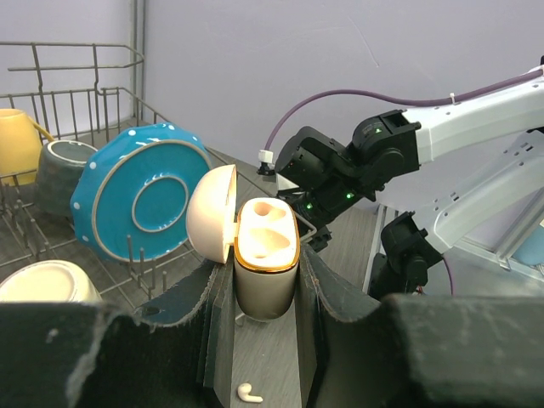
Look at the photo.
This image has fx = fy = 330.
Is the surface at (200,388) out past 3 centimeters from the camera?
yes

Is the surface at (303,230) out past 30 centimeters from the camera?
yes

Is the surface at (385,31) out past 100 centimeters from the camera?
no

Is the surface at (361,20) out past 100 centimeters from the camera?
no

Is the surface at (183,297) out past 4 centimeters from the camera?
yes

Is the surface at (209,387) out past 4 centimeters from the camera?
yes

